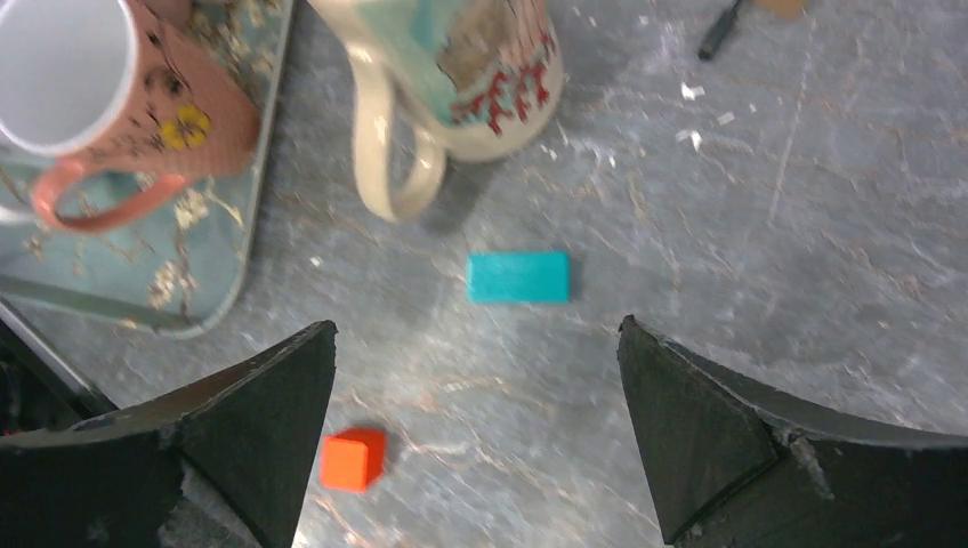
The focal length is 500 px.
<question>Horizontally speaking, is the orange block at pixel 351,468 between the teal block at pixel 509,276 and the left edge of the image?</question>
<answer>Yes.</answer>
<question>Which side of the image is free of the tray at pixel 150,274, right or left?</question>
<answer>Right.</answer>
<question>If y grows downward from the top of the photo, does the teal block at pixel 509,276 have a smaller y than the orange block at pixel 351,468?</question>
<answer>Yes.</answer>
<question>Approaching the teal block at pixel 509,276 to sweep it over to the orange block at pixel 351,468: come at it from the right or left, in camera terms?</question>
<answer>Right.</answer>
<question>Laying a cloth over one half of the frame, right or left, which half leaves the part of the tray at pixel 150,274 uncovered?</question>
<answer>Right.</answer>
